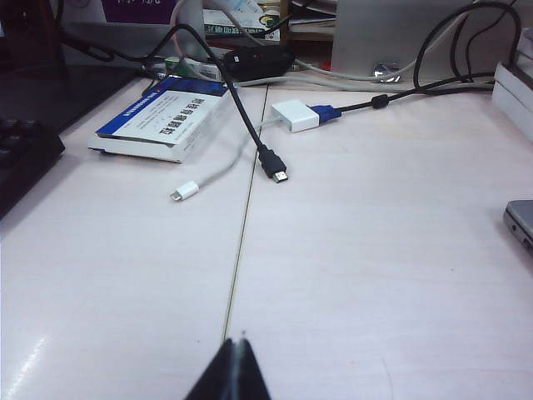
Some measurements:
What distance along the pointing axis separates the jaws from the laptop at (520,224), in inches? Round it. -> Roughly 8 inches
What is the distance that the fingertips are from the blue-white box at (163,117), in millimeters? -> Roughly 379 millimeters
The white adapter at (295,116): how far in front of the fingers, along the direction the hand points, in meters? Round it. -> Roughly 0.39 meters
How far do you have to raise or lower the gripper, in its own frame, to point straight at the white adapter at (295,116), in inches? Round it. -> Down 2 inches
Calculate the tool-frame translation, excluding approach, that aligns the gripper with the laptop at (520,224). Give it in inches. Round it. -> Right 8 inches, then down 3 inches
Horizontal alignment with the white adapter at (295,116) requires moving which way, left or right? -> Right
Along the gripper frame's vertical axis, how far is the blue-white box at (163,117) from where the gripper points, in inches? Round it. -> Down 2 inches
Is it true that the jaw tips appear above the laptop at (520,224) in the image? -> No
